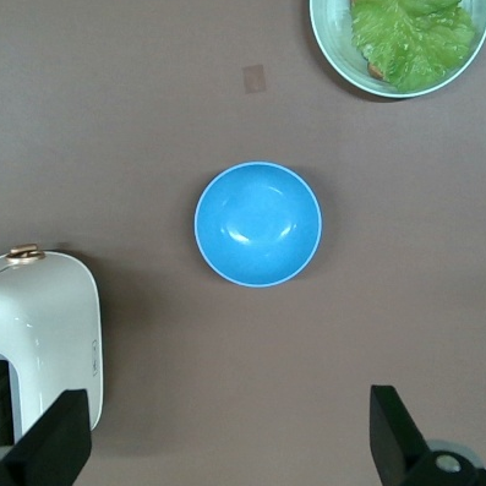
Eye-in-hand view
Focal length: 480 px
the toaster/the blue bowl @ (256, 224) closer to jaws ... toaster
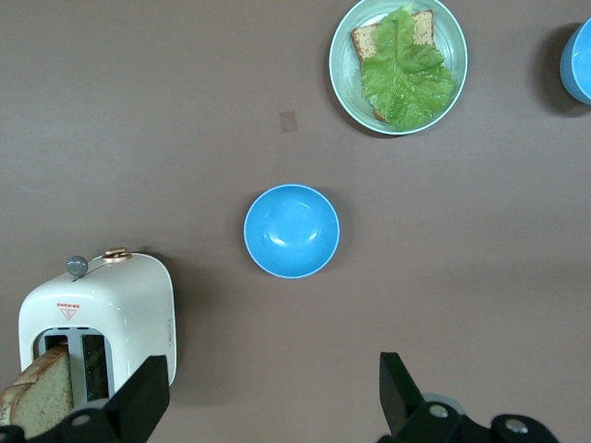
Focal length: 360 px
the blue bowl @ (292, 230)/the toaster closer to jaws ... toaster
